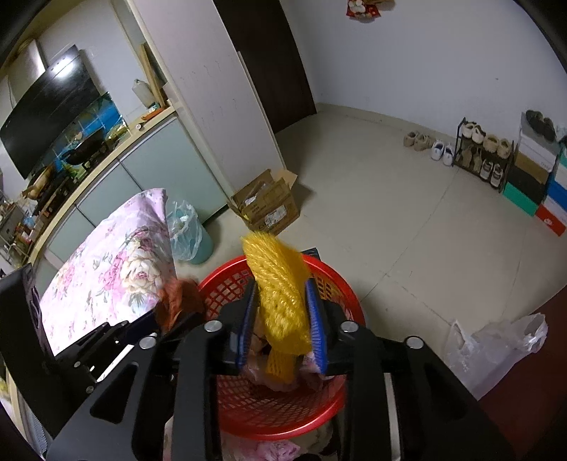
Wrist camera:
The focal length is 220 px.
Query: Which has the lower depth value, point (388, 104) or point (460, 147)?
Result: point (460, 147)
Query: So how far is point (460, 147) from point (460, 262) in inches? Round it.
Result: 32
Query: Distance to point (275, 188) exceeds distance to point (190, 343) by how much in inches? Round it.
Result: 38
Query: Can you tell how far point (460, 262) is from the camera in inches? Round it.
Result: 29
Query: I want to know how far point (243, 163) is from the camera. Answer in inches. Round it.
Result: 40
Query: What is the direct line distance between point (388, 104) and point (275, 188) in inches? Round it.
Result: 51
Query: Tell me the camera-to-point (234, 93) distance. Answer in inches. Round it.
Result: 31
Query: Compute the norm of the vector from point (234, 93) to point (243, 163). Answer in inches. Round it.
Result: 14
